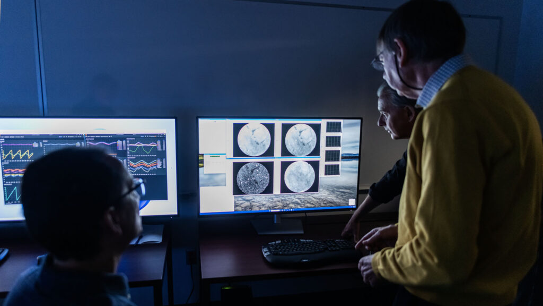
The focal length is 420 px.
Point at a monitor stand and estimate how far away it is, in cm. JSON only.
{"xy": [278, 226], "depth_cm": 193.9}
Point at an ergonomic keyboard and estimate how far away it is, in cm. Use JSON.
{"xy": [309, 252], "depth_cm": 161.1}
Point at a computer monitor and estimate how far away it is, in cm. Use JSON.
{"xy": [277, 164], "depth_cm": 184.5}
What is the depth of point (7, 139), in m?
1.660
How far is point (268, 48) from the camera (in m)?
2.006
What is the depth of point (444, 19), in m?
1.159
